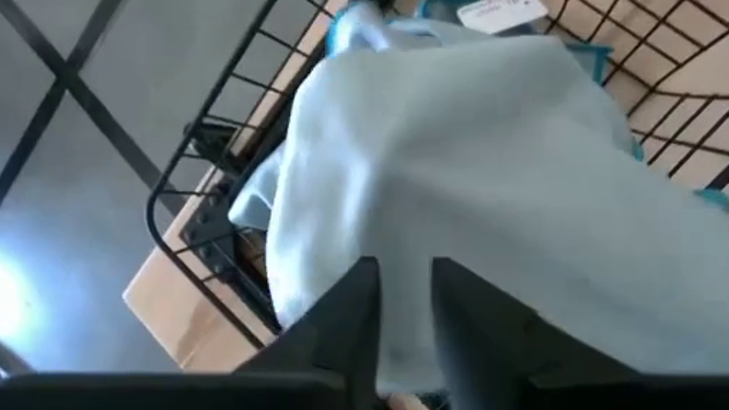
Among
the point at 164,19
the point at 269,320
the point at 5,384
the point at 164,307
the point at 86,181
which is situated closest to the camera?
the point at 5,384

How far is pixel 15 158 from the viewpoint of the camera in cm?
172.6

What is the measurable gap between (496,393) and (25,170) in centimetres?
209.4

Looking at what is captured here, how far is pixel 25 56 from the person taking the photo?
1647mm

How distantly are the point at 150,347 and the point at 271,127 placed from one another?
146.8 centimetres

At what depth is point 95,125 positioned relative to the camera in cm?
156.6

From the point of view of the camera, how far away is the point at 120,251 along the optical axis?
5.210 ft

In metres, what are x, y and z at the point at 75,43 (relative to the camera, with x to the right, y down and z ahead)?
(-0.983, -0.548, 1.557)

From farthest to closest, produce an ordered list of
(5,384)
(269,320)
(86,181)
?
(86,181)
(269,320)
(5,384)

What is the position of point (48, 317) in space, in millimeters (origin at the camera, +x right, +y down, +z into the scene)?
(-1195, 424, 1748)

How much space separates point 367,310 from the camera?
0.255 feet

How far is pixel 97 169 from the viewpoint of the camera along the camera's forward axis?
1584 mm

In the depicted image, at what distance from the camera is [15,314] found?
5.968ft

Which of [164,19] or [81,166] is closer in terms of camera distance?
[164,19]

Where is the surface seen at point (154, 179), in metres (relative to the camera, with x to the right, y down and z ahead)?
(-0.678, -0.084, 1.498)

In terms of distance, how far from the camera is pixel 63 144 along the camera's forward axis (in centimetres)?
162.8

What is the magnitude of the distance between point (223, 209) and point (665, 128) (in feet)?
1.08

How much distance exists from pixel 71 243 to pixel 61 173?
10.05 inches

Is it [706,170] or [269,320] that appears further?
[269,320]

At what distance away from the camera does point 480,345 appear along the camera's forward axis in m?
0.07

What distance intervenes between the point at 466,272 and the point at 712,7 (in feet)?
0.99

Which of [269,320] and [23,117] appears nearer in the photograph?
[269,320]

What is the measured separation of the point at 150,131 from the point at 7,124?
69.8cm
